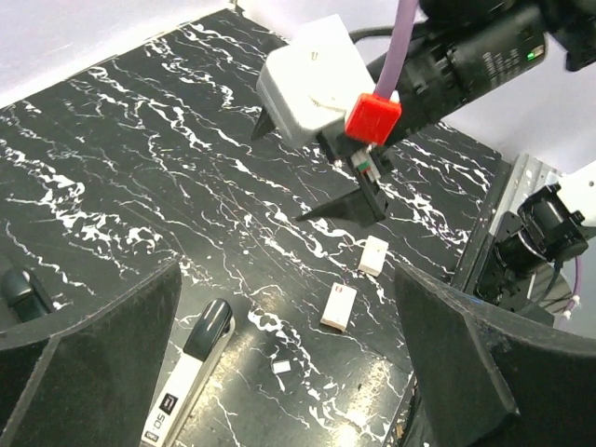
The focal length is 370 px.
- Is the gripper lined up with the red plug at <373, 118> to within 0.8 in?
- no
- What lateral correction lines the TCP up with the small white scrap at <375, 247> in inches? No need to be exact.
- 5 in to the right
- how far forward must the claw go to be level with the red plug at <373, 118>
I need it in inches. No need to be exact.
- 2 in
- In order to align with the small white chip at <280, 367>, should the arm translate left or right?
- left
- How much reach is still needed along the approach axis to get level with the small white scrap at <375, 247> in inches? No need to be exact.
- 9 in
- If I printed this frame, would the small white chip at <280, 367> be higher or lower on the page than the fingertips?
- lower
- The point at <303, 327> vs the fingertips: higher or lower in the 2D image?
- lower
